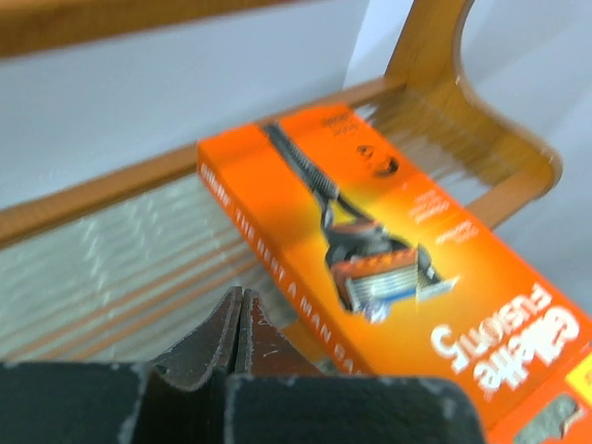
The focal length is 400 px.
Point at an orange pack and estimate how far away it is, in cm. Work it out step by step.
Location: (405, 287)
Endpoints: (224, 133), (526, 397)
Size in pixels = sqrt((526 - 224)^2 + (397 - 133)^2) = 401 px
Physical size: about 18.4 cm
Depth = focal length * physical size / size in pixels = 400 * 18.4 / 401 = 18.4 cm
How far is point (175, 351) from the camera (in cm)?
8.7
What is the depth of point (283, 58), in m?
0.451
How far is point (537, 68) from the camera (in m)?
0.363
